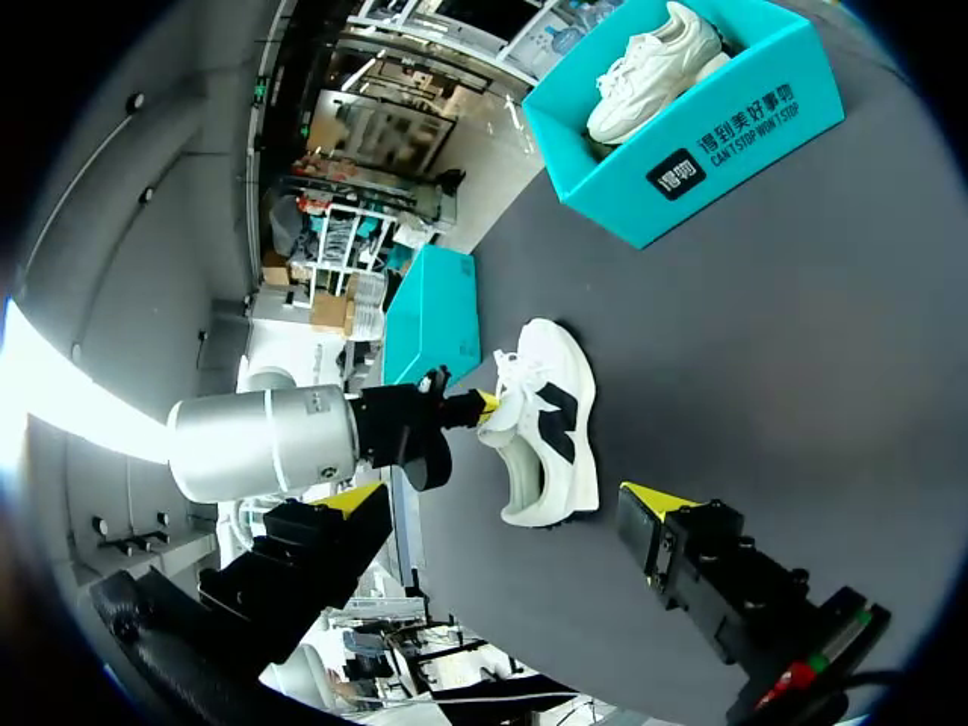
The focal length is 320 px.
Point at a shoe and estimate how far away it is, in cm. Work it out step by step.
Pixel: (536, 430)
Opposite edges: (484, 424), (587, 422)
Apparent size = sqrt((587 - 484)^2 + (424 - 422)^2) = 103 px
Actual size: about 13.5 cm
Depth = focal length * actual size / apparent size = 320 * 13.5 / 103 = 41.9 cm
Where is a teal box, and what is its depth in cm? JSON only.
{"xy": [431, 316], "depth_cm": 65.2}
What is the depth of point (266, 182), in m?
2.19
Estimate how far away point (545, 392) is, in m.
0.41
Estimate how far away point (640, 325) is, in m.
0.36
